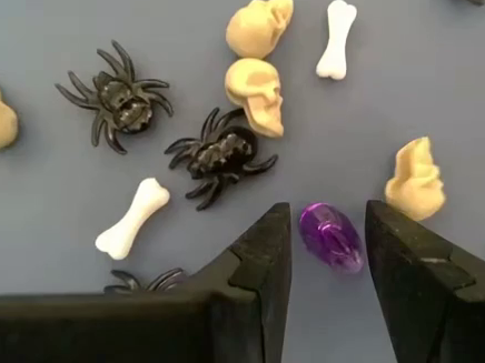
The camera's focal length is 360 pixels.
Operator: To retreat from the small white bone at x=116, y=240, should a gripper at the image's centre head left or right in the picture?
A: left B: right
Robot: B
Operator: Of the two ends of the x-interval covering the small white bone at x=116, y=240 and the tiny purple trinket at x=330, y=237, which, right or left, is set by the tiny purple trinket at x=330, y=237?
A: right B: left
Robot: A
